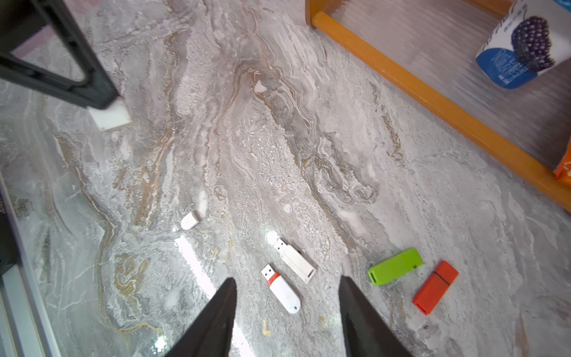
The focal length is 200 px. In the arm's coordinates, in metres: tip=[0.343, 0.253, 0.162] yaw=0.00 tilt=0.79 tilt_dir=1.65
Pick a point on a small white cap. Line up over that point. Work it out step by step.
Small white cap: at (111, 117)
Spot straight below the gripper: (296, 264)
Offset right in the picture ≈ -0.108 m
Offset up in the picture ≈ 0.087 m
Picture right, in the arm's axes = (cos(yaw), sin(yaw)) = (cos(0.00), sin(0.00)) = (1.000, 0.000)
Picture up, in the arm's axes = (-sin(yaw), cos(yaw)) = (0.000, 1.000)
Move = offset right * picture right + offset up * picture up = -0.108 * (1.000, 0.000) + 0.087 * (0.000, 1.000) = (-0.108, 0.087) m
Target = tip + move = (0.343, 0.253) + (-0.108, 0.087) = (0.235, 0.340) m
Distance to move = sqrt((-0.108)^2 + 0.087^2) = 0.139 m
Lined up before moving (within 0.02 m)? 0.139 >= 0.02, so no
